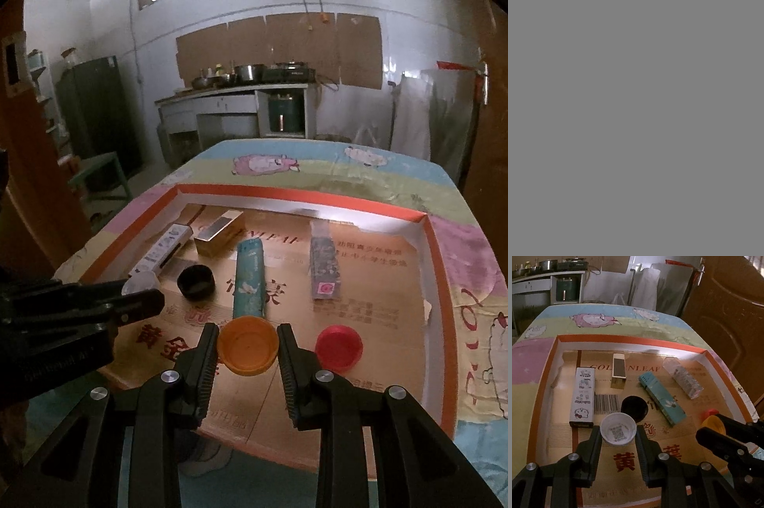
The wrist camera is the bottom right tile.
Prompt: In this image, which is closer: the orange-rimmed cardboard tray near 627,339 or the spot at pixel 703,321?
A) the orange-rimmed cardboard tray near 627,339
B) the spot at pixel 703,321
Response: A) the orange-rimmed cardboard tray near 627,339

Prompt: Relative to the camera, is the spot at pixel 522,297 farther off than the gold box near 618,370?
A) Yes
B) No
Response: A) Yes

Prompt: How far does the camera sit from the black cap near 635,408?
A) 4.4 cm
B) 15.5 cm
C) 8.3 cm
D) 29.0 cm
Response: B) 15.5 cm

